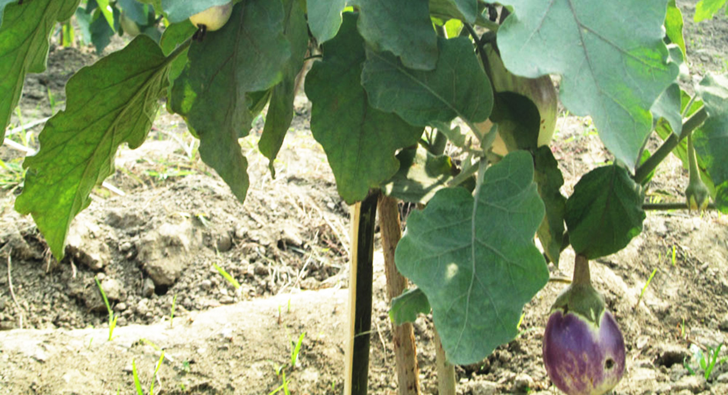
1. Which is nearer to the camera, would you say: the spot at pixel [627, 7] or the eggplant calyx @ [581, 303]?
The spot at pixel [627, 7]
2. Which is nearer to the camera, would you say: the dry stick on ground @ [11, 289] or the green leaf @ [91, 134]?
The green leaf
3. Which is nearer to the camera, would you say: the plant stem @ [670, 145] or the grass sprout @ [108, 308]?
The plant stem
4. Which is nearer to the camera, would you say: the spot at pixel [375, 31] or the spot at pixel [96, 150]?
The spot at pixel [375, 31]
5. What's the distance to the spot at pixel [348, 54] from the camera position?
82.5 cm
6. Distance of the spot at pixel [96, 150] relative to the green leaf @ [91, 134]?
1.6 cm
